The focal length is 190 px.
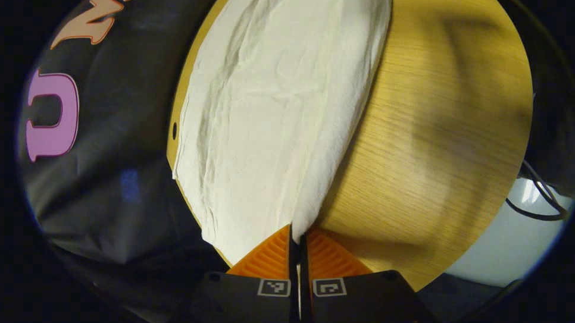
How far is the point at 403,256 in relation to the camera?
8.0 cm

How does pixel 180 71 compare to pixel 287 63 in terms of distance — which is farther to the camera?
pixel 180 71

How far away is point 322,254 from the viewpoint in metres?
0.093

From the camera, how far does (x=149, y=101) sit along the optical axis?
472 mm

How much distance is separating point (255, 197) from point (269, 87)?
107 mm

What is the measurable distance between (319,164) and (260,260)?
71 millimetres

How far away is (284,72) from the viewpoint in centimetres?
13.0

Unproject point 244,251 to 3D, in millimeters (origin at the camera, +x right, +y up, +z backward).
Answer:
(-51, -119, -194)

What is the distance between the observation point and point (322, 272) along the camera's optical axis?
0.076 metres

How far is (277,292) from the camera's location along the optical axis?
2.22 inches

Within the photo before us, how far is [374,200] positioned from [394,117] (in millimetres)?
51

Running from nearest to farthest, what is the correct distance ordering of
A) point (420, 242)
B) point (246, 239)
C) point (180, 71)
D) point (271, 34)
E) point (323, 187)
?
point (420, 242) < point (323, 187) < point (271, 34) < point (246, 239) < point (180, 71)

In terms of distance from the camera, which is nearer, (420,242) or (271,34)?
(420,242)

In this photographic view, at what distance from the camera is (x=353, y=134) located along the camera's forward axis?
0.327 feet

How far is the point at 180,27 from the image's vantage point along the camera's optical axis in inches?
15.85

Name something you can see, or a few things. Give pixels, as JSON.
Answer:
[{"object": "wooden table", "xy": [442, 127]}, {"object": "black cloth wall", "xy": [115, 140]}]

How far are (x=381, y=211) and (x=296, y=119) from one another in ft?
0.279

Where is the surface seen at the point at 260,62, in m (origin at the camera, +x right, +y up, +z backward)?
(-0.026, 0.101, -0.150)
